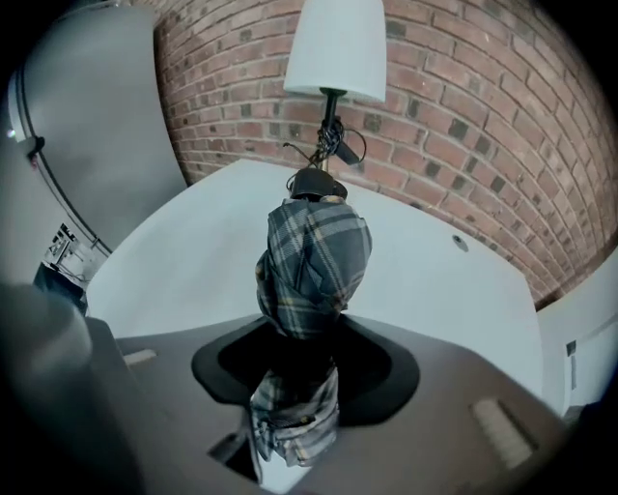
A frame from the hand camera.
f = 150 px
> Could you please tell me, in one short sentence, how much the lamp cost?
I'm sorry, but the photo can't show what the lamp cost.
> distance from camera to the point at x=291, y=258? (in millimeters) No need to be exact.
81mm
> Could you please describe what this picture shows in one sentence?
A fisheye view shows a bundle of plaid fabric in front of a white surface, with a lamp with a pale shade and a brick wall behind it.
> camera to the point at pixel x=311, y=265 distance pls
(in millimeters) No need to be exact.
79mm
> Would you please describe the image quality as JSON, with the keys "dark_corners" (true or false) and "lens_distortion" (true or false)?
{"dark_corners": true, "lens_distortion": true}
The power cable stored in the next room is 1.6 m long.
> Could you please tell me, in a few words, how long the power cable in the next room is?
It is 1.6 m long.
